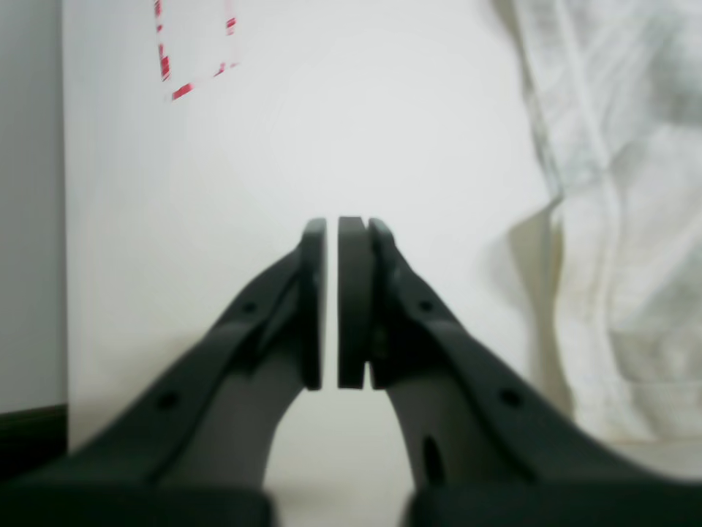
Check the photo: how much farther is the point at (321,471) than the point at (656,211)?
(A) 1.7 cm
(B) 3.1 cm
(C) 5.7 cm
(C)
Check the photo: how much farther is the point at (458,145) than the point at (625,236)?
(A) 8.2 cm
(B) 3.9 cm
(B)
Check the photo: how much farther is the point at (469,95) than the point at (591,451)?
(A) 16.4 cm
(B) 34.7 cm
(C) 155.7 cm
(D) 73.5 cm
(A)
Determine the distance from the point at (458,145) to the point at (625,236).
(A) 6.4 cm
(B) 9.1 cm
(B)
Estimate the distance from the camera to the point at (243,327).
(A) 5.5 cm
(B) 10.9 cm
(C) 7.7 cm
(C)
what is distance between the point at (243,327) and the point at (656,211)
(A) 68.3 cm
(B) 18.5 cm
(C) 28.6 cm
(D) 44.2 cm
(B)
